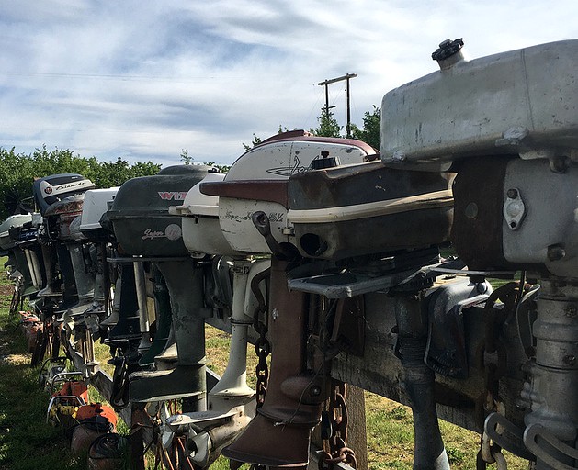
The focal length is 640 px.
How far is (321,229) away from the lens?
1.29m

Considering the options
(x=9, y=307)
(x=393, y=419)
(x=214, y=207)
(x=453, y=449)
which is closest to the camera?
(x=214, y=207)

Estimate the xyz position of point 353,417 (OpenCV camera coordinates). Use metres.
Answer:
(0.27, 0.76, 2.67)

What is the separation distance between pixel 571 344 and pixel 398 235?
0.41m

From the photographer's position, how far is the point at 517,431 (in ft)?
3.50

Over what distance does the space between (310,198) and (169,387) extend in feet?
5.29

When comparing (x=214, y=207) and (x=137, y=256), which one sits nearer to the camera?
(x=214, y=207)

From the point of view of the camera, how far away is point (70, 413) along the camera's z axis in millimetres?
4824

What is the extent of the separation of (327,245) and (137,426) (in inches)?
112

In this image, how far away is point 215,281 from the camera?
8.30 feet

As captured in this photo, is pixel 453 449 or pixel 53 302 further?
pixel 53 302

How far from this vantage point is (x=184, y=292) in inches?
104

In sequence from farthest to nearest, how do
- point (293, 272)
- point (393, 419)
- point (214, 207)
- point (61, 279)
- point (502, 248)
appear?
point (61, 279) → point (393, 419) → point (214, 207) → point (293, 272) → point (502, 248)

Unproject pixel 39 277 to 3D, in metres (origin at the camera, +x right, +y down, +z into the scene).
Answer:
(-2.64, 0.45, 6.75)

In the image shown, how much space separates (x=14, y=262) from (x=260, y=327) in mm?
8292

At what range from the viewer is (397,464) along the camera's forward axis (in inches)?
140

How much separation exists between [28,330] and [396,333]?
7.27m

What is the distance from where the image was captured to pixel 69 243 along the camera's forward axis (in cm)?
484

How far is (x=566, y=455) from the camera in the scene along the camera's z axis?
955 millimetres

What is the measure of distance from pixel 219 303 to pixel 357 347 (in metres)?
1.06

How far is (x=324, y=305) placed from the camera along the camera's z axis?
1.63 meters

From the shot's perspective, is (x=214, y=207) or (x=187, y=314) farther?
(x=187, y=314)

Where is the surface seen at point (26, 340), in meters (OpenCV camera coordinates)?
(-3.49, 1.40, 8.46)
